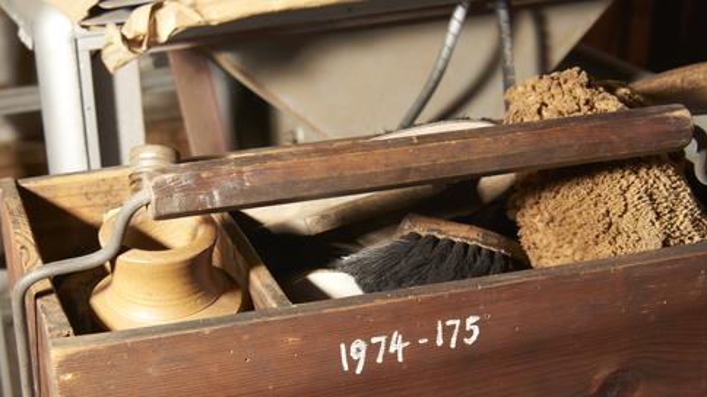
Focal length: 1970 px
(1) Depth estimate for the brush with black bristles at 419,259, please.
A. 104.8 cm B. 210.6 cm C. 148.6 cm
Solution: A.
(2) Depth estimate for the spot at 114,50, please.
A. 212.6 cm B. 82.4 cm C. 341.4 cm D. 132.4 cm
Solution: D.
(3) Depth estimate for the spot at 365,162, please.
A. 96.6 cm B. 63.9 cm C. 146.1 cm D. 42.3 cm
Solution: A.
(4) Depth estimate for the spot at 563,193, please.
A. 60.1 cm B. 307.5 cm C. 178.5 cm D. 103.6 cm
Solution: D.
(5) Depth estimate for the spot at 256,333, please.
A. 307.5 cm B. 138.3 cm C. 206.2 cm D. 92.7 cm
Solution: D.
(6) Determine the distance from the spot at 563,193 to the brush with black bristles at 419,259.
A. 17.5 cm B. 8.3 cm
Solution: B.
